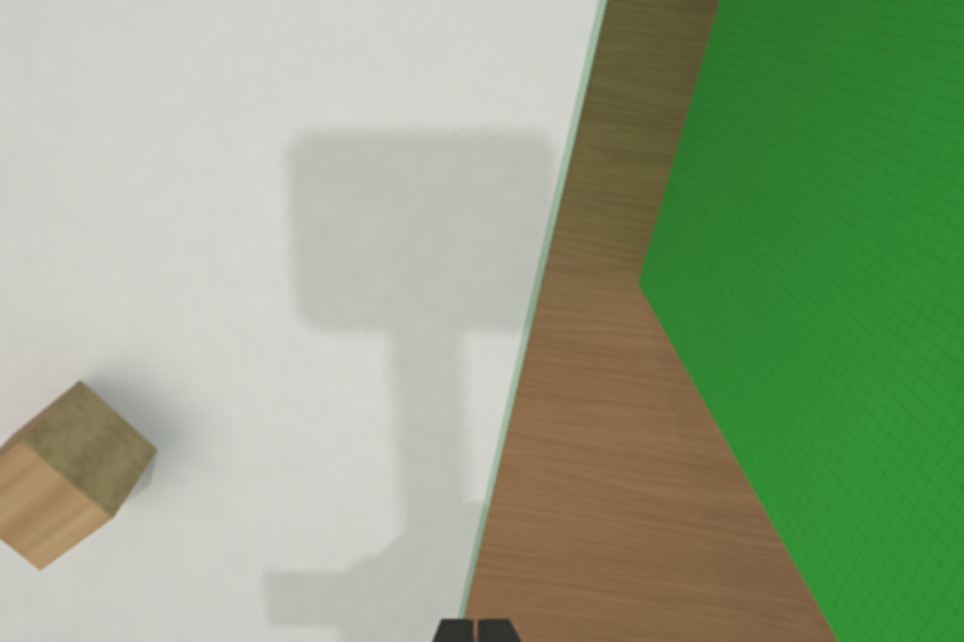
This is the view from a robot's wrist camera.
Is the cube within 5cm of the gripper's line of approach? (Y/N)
N.
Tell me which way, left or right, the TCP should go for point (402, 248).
Left.
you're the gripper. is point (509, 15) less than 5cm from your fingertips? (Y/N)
N.
